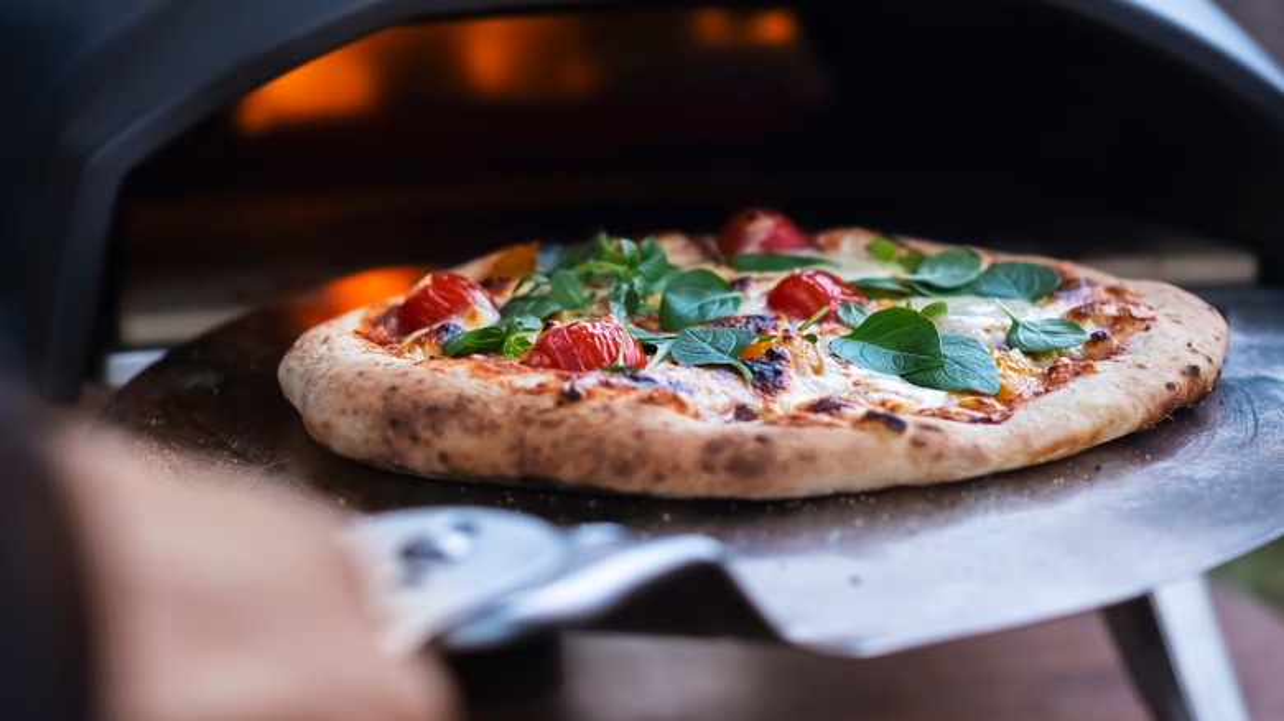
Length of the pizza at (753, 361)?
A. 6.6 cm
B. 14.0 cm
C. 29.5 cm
C
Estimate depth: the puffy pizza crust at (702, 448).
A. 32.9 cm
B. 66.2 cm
B
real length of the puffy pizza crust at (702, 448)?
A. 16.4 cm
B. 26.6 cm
B
